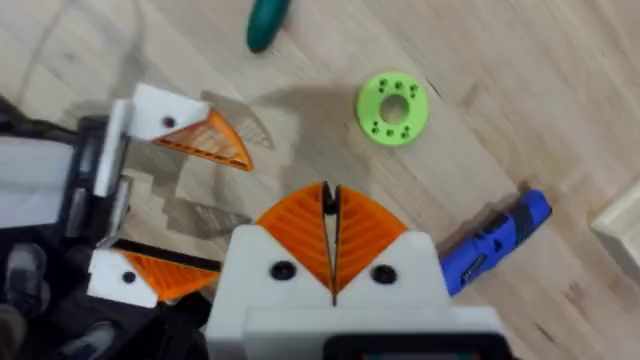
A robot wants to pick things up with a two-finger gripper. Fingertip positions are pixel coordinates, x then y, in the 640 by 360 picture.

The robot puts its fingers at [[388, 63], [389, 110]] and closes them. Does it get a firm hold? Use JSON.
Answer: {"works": true}

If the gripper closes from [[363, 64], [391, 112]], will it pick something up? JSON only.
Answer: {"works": true}

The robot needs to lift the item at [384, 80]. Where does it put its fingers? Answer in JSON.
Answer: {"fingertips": [[389, 108], [395, 64]]}

